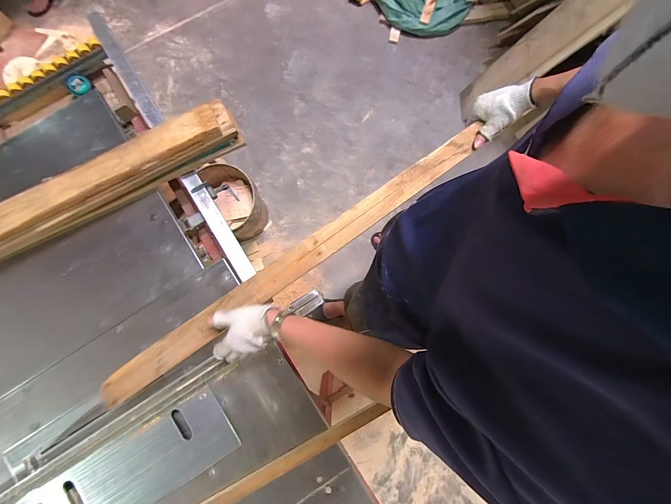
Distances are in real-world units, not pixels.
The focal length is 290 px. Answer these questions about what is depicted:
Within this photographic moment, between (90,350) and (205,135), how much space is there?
58.8cm

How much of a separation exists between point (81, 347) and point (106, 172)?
422 mm

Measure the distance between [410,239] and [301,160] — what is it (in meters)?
1.129

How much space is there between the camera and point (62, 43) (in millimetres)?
1467

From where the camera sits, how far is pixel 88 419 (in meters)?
0.663

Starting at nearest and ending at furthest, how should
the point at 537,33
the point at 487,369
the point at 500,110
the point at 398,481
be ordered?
the point at 487,369 < the point at 500,110 < the point at 537,33 < the point at 398,481

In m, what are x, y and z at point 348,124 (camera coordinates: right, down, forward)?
(0.066, -0.632, 1.421)

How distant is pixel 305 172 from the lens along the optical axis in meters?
1.432

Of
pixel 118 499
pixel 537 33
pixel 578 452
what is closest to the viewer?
pixel 578 452

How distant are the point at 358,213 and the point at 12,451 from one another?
946 mm

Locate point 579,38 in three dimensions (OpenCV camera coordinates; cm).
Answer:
(80.9, -70.9, 95.2)

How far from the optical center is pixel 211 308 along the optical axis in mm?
606

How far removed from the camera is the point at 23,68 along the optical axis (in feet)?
4.454

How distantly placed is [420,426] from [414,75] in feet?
5.164

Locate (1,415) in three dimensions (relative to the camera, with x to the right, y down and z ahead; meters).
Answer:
(-0.772, 0.377, 0.663)

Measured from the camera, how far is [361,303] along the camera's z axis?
2.041ft

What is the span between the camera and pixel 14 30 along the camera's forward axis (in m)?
1.465

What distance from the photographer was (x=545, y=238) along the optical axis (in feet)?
0.592

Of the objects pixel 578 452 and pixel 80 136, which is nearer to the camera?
pixel 578 452

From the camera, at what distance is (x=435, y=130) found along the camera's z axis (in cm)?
141.9

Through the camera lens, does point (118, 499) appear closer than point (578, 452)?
No

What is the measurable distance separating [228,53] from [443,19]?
1088mm

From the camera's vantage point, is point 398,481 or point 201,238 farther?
point 398,481
